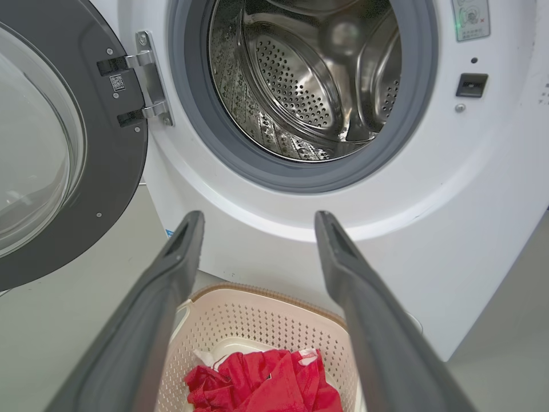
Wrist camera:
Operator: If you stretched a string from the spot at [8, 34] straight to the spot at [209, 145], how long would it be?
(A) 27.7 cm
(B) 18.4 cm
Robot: A
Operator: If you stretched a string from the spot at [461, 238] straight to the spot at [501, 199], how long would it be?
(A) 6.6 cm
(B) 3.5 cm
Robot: A
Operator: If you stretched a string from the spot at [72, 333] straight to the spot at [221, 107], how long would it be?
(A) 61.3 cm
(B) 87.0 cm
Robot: A
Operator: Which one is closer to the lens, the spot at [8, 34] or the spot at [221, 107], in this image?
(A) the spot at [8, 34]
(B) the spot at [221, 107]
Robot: A
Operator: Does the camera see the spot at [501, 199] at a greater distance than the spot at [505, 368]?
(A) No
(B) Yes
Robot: A
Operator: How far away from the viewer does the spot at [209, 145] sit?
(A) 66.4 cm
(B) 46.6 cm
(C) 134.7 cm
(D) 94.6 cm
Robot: B
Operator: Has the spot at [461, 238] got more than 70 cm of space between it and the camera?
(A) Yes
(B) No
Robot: B
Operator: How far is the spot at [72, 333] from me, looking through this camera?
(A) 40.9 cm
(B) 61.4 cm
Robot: B
